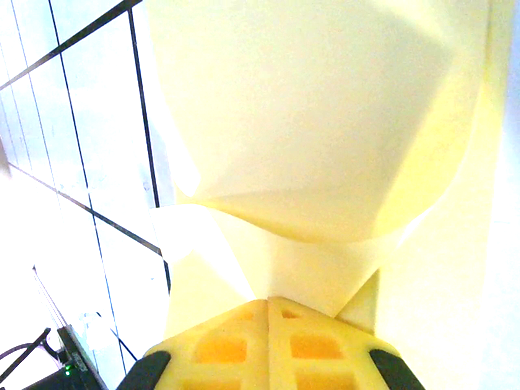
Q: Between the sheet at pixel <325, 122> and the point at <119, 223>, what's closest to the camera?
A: The sheet at pixel <325, 122>
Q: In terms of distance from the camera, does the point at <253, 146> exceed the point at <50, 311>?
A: No
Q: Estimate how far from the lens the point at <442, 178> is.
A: 0.053 metres
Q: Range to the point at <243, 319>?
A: 0.077 metres
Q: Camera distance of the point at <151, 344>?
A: 0.187 metres
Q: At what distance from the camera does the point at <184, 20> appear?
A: 0.094 metres
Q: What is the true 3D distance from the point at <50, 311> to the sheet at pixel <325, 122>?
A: 0.645 metres
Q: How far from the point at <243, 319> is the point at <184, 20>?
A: 0.086 metres
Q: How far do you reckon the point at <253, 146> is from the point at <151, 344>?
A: 0.155 metres
